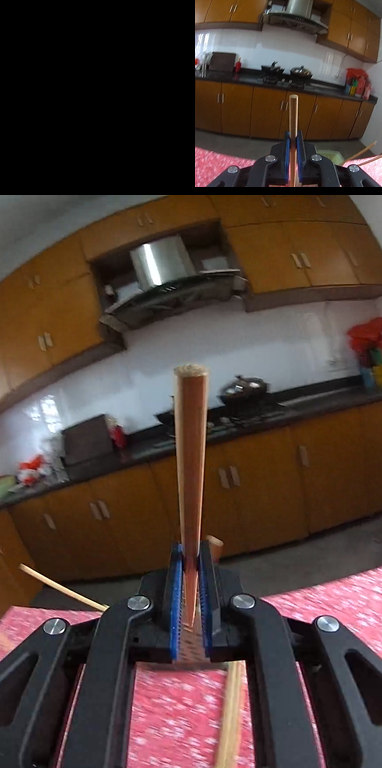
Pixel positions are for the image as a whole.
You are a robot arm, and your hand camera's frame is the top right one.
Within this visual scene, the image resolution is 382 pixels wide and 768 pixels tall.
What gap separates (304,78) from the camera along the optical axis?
1629 millimetres

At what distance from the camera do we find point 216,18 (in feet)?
3.879

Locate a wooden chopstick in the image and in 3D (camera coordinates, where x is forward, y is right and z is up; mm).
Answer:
[293, 118], at (95, 4, -20)

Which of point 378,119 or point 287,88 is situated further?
point 378,119

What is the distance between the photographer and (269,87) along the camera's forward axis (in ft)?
4.419

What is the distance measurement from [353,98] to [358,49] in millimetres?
807

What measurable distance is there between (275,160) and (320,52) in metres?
2.075

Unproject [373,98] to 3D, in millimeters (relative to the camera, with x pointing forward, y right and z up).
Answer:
(1754, 1472, -51)

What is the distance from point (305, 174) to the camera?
0.059m

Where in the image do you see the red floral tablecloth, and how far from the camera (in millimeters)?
[204, 170], 293 millimeters

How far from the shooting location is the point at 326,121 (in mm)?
1607

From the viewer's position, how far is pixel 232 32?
1.610 metres

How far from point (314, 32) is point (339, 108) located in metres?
1.220

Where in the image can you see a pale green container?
(331,154)

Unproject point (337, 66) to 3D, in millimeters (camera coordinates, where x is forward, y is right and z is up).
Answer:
(2049, 871, 497)

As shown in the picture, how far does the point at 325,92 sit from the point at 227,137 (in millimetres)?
1437

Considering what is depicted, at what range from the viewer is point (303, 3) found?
4.554 feet

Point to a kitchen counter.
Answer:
(246, 77)

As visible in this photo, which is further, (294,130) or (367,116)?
(367,116)

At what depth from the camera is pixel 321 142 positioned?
1711mm

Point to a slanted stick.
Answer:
(362, 151)
